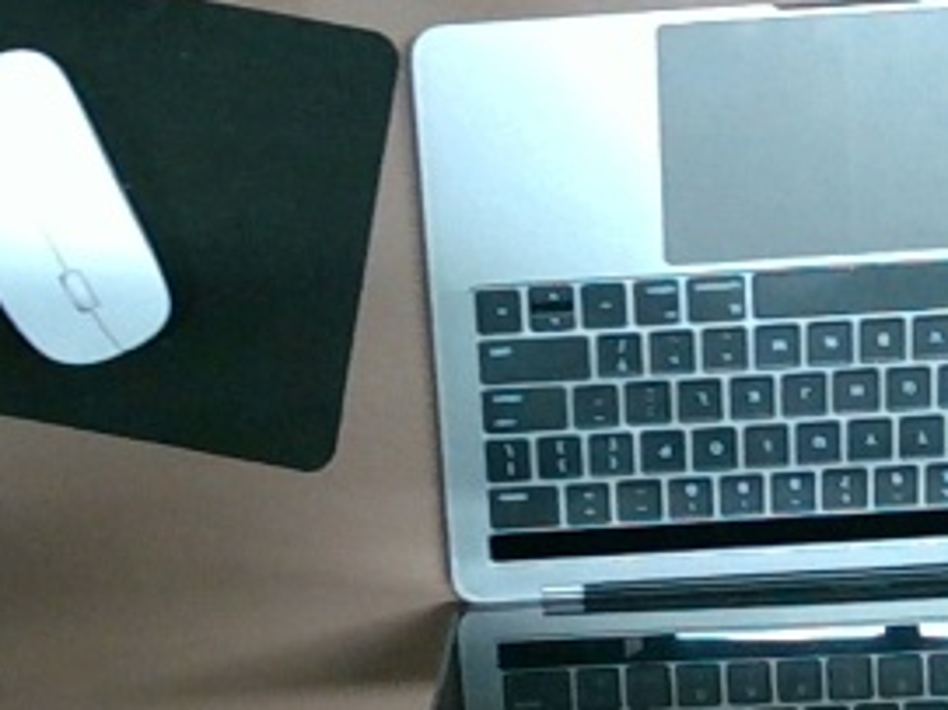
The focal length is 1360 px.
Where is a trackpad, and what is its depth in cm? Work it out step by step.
Pixel: (823, 131)
Edge pixels: (848, 16), (861, 253)
Apparent size = √((861 − 848)² + (253 − 16)²) = 237 px
Actual size ≈ 8.2 cm
Depth = focal length × actual size / apparent size = 1360 × 8.2 / 237 = 47.1 cm
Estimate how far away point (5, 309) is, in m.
0.472
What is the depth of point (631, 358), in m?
0.487
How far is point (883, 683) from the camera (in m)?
0.415
